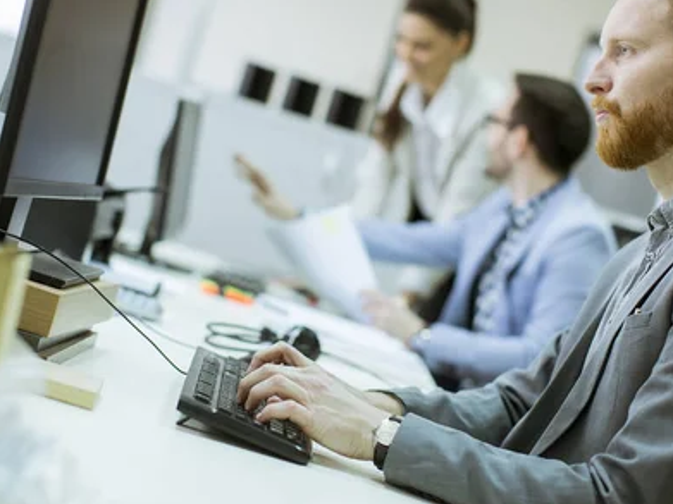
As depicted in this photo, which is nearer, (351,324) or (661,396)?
(661,396)

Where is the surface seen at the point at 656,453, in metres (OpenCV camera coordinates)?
(0.32, 0.20, 0.98)

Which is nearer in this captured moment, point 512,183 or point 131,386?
point 131,386

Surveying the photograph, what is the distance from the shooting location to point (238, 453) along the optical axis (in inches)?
39.2

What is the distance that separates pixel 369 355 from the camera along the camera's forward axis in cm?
204

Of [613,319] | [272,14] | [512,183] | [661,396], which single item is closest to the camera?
[661,396]

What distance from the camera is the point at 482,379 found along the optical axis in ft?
7.66

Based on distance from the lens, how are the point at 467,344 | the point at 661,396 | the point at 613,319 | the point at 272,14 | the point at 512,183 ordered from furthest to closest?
the point at 272,14 → the point at 512,183 → the point at 467,344 → the point at 613,319 → the point at 661,396

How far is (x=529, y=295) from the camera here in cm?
246

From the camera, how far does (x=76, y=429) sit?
898 millimetres

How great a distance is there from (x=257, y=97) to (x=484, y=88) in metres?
0.77

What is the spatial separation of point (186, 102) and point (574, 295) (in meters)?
1.05

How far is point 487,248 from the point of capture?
8.97 ft

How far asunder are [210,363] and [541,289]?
1.33 m

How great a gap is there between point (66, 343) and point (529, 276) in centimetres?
147

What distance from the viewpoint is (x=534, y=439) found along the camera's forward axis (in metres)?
1.39

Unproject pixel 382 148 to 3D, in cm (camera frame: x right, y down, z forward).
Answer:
(15, -34, 324)

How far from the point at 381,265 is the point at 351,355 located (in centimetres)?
146

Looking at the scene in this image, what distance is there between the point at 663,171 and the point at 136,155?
2.08 meters

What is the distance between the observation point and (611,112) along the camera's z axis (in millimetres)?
1353

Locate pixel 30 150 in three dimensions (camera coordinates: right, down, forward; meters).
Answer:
(-0.35, -0.11, 1.12)

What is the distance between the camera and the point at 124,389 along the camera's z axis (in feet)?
3.68

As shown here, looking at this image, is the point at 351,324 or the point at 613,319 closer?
the point at 613,319
